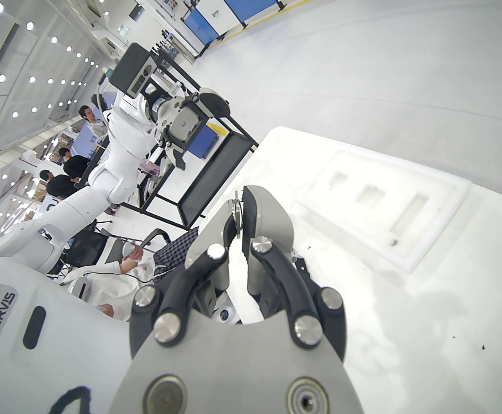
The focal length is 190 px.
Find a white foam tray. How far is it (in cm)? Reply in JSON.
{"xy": [396, 204], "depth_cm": 38.2}
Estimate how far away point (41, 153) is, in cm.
461.6
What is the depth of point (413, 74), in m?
1.133
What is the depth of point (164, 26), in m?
4.572
